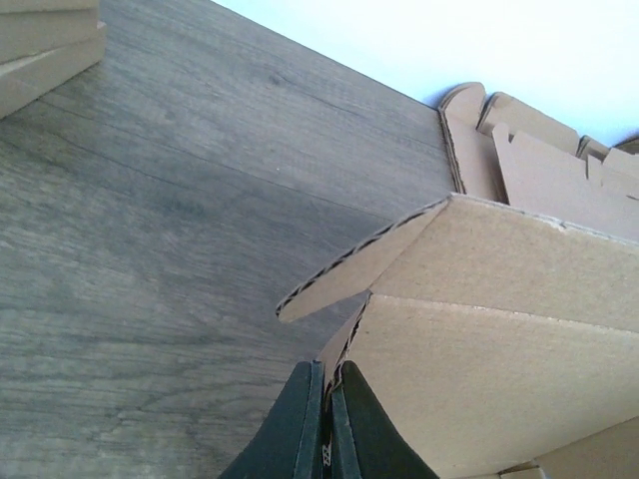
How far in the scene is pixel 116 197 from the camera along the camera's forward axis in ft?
0.801

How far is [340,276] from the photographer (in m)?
0.085

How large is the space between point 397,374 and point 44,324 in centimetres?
17.4

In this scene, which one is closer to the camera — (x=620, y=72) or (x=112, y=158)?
(x=112, y=158)

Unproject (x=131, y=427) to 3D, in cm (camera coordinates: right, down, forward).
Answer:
(-9.1, 8.8, 18.4)

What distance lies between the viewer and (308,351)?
24.6 cm

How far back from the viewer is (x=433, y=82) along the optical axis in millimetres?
522

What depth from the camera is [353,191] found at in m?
0.350

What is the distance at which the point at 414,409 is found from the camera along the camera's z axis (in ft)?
0.496

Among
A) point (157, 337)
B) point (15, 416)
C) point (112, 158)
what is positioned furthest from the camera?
point (112, 158)

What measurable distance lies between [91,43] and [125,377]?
23.1cm

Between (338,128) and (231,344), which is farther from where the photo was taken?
(338,128)

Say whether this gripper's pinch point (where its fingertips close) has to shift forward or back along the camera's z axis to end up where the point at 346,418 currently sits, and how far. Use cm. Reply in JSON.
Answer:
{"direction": "back", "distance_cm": 3.1}

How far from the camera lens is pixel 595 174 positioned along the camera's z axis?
529mm

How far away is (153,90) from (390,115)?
26.0 cm

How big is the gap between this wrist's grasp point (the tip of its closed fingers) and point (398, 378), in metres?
0.042

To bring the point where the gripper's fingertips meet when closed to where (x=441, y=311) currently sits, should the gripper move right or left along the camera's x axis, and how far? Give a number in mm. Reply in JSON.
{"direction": "right", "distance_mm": 30}

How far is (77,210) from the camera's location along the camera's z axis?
9.00 inches

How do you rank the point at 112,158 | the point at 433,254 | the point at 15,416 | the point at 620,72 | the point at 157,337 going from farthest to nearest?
1. the point at 620,72
2. the point at 112,158
3. the point at 157,337
4. the point at 15,416
5. the point at 433,254

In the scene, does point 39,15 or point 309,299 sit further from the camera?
point 39,15

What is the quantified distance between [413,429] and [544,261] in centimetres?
11.2

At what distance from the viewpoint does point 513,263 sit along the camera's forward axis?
3.44 inches

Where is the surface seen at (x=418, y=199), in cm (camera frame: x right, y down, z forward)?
(9.4, -4.3, 38.7)

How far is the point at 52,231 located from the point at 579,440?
32.0 cm

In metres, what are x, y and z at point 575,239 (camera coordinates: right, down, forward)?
(0.054, -0.001, 0.083)

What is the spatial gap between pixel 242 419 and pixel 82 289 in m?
0.110

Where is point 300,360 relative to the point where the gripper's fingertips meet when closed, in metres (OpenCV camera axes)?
(-0.015, 0.038, 0.145)
